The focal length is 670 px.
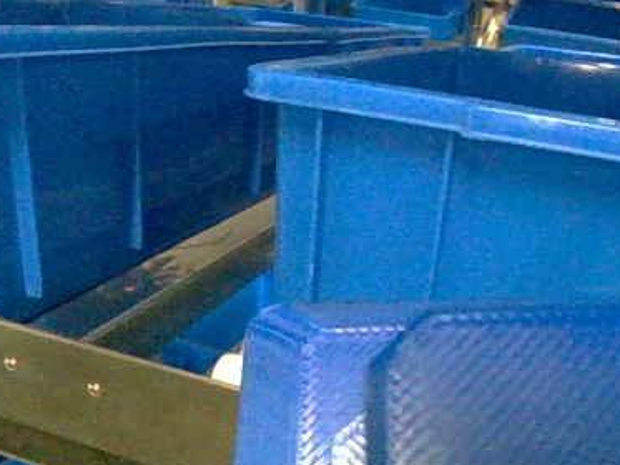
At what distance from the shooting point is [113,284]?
0.471m

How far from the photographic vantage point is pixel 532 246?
320 mm

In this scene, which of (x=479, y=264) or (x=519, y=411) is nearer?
(x=519, y=411)

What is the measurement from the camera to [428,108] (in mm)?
304

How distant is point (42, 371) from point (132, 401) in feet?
0.190

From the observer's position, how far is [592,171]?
11.58 inches

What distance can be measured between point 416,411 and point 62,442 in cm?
38.6

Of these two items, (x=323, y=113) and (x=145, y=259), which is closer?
(x=323, y=113)

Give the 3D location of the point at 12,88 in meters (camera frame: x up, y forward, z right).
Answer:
(0.073, 0.380, -0.153)

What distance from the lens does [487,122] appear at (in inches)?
11.50

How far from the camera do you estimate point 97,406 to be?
389mm

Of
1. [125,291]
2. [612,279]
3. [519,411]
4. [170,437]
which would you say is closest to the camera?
[519,411]

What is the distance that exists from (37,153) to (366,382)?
36.8 cm

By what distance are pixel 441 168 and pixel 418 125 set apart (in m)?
0.023

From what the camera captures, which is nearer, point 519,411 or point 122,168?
point 519,411

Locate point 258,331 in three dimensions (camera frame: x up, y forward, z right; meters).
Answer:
(-0.012, 0.079, -0.006)

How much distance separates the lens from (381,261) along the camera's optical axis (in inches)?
14.23

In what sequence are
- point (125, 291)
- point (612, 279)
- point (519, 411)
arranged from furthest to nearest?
point (125, 291) → point (612, 279) → point (519, 411)

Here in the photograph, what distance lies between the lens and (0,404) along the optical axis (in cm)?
41.4

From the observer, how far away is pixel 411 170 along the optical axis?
1.106 feet

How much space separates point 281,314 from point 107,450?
1.159 ft

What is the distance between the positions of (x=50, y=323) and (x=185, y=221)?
6.13 inches

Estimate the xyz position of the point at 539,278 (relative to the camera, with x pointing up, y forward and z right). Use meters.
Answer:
(-0.022, 0.320, 0.112)
